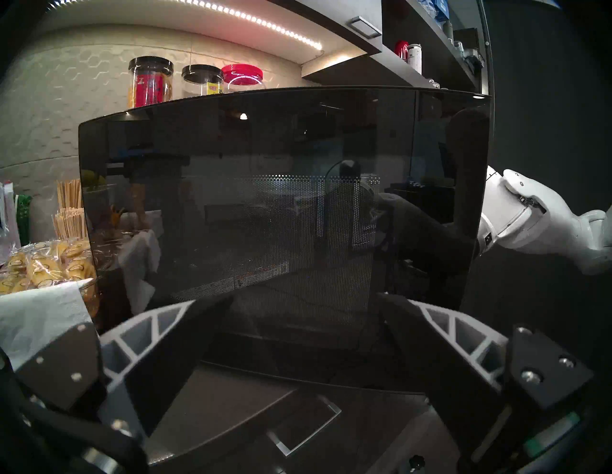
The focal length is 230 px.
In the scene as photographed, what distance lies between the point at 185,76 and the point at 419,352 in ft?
2.13

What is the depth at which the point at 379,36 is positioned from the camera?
59.0 centimetres

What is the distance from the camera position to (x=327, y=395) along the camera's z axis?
1.054 ft

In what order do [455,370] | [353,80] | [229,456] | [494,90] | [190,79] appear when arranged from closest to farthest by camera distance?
[455,370] → [229,456] → [190,79] → [494,90] → [353,80]

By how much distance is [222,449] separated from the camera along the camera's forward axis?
0.647 ft

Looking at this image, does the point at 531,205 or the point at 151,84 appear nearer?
the point at 531,205

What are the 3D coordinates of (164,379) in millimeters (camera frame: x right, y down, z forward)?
(-45, 46, 67)

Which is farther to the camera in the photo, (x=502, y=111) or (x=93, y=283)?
(x=502, y=111)

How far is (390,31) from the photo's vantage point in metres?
1.00

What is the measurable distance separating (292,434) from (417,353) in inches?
11.79

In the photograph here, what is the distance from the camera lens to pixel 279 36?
2.083ft

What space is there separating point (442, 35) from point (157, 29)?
1.33 metres

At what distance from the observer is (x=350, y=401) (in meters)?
0.37

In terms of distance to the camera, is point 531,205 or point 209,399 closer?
point 209,399

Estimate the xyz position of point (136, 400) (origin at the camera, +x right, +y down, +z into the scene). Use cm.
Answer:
(-4.7, 4.6, 5.3)

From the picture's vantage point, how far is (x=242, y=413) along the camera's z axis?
0.717 feet

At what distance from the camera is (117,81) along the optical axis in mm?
492

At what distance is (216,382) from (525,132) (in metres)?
0.95

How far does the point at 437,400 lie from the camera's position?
0.07 meters

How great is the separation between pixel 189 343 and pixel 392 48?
163.3 cm

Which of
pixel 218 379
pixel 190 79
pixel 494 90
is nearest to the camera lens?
pixel 218 379

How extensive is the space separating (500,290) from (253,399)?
87.5cm

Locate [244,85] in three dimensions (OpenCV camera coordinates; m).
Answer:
(-0.165, -0.419, 0.606)
